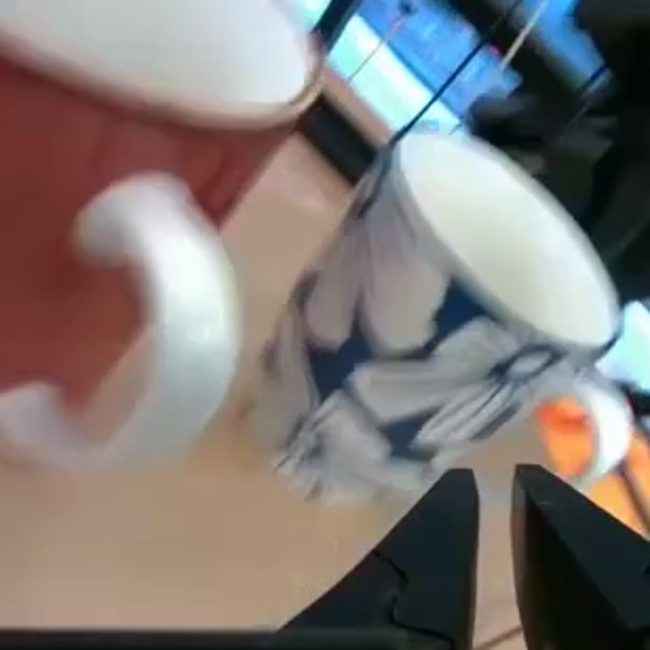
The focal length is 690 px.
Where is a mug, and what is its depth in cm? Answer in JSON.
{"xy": [448, 326], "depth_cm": 16.0}
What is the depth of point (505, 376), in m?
0.168
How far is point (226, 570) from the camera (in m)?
0.195
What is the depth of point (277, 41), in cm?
14.2
